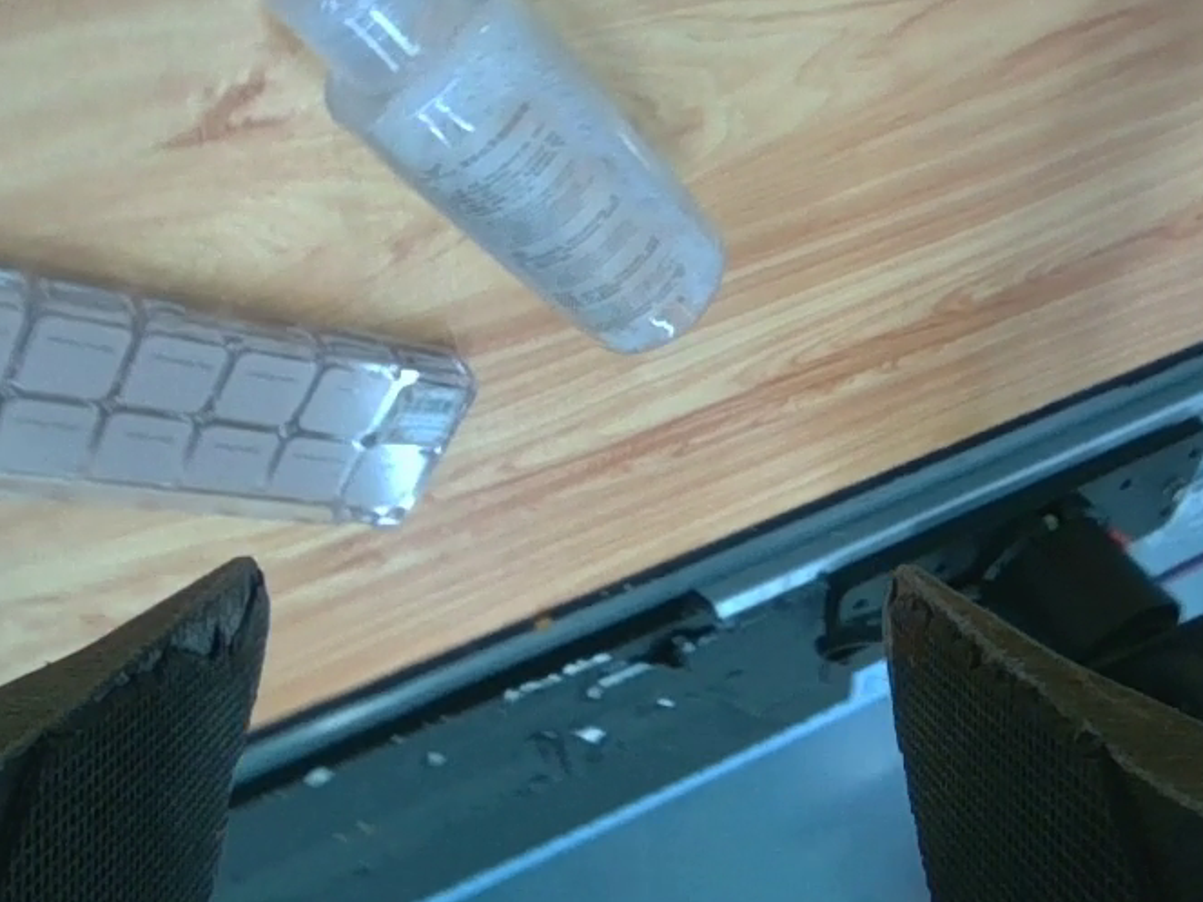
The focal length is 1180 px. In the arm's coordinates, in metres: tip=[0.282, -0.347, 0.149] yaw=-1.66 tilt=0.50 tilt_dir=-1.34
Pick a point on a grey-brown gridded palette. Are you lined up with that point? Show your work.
Grey-brown gridded palette: at (153, 391)
Spot straight below the gripper: (275, 128)
Offset right in the picture ≈ -0.038 m
Offset up in the picture ≈ -0.049 m
Picture right, in the arm's axes = (cos(yaw), sin(yaw)) = (cos(-1.66), sin(-1.66)) = (-0.089, -0.996)
Picture up, in the arm's axes = (-sin(yaw), cos(yaw)) = (0.996, -0.089)
Move = offset right * picture right + offset up * picture up = -0.038 * (-0.089, -0.996) + (-0.049) * (0.996, -0.089) = (-0.045, 0.042) m
Goal = tip + move = (0.282, -0.347) + (-0.045, 0.042) = (0.237, -0.305) m
Distance to move = sqrt((-0.045)^2 + 0.042^2) = 0.062 m
Lined up (within 0.02 m)? 0.062 >= 0.02, so no
